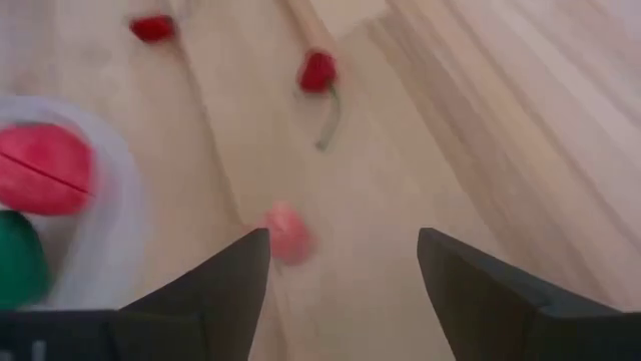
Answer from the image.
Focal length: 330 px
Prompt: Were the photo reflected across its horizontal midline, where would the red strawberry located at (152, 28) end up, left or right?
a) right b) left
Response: b)

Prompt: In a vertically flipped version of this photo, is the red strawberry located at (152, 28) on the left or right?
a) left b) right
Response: a)

